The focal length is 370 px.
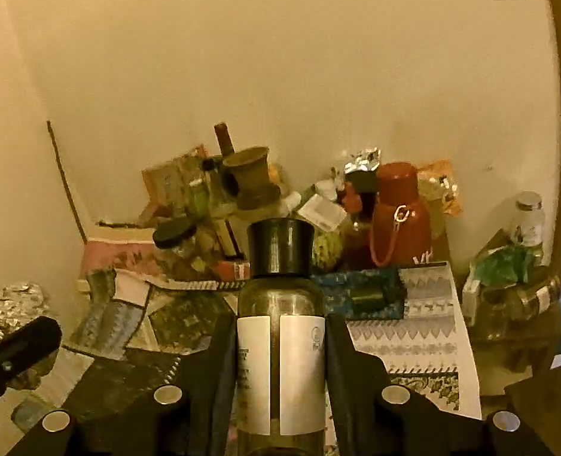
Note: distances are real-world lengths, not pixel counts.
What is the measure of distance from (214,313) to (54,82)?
0.896 m

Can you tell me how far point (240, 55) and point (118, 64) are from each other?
0.358 m

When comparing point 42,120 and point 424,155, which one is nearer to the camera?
point 424,155

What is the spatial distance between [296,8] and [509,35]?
0.461 metres

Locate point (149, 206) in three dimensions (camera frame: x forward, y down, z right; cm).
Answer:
(97.5, -6.1, -36.5)

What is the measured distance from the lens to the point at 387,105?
74.7cm

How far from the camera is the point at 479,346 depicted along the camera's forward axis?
735mm

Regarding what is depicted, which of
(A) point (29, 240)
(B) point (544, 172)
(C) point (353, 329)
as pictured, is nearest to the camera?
(C) point (353, 329)

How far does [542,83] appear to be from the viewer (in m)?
0.604

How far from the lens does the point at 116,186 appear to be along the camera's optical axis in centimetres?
107.0

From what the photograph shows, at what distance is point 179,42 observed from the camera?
785 millimetres

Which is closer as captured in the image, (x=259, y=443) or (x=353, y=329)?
(x=259, y=443)

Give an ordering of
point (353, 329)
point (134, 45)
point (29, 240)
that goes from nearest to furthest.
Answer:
point (353, 329)
point (134, 45)
point (29, 240)

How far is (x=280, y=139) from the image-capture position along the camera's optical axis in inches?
33.86

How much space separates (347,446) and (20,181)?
1.239 m

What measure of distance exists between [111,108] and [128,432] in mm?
1049

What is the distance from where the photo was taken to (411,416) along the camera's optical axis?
0.221 feet

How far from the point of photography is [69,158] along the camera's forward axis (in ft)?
3.496

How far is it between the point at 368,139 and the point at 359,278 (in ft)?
1.205

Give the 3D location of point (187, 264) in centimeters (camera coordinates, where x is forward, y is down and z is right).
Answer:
(70.6, 7.1, -18.3)

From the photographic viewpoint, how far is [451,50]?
2.107 ft

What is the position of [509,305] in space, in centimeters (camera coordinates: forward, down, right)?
(67.2, 16.6, 49.9)

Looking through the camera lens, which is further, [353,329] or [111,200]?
[111,200]
